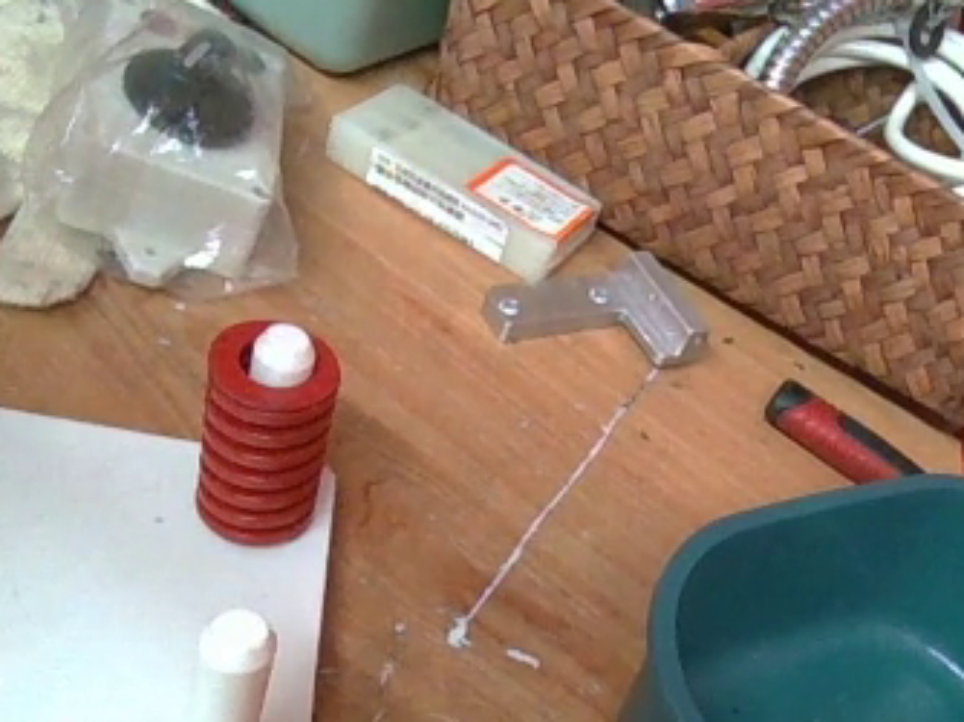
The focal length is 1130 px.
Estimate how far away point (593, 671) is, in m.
0.319
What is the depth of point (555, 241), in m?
0.415
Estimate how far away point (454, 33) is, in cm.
43.2
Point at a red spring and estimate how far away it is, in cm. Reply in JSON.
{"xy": [266, 431], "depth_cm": 25.6}
